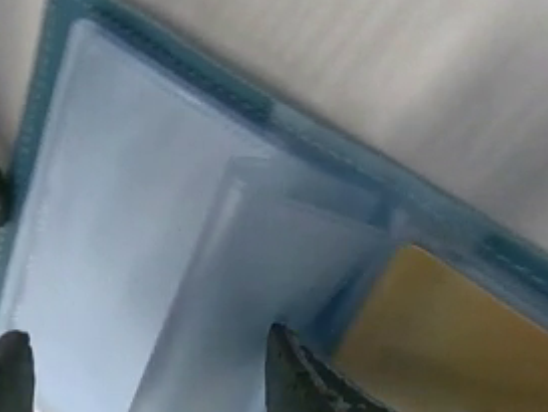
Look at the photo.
Pick the nearer of point (438, 312) and point (15, 282). -> Point (438, 312).
Compute the depth of point (396, 81) in camera coordinates. -> 5.2 inches.
Camera-to-point (324, 366) range? -> 4.9 inches.
which one is more distant point (103, 374) or point (436, 105) -> Point (103, 374).
distance from camera to point (31, 123)? -> 6.9 inches.
